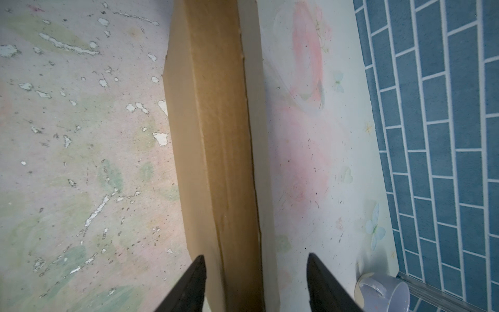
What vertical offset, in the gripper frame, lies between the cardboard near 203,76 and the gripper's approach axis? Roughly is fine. 3 inches up.
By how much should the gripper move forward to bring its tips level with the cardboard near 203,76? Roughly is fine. 1 inch.
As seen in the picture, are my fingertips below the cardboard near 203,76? Yes.
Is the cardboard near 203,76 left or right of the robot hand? Left.
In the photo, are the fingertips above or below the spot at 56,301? In the photo, the fingertips are above the spot at 56,301.
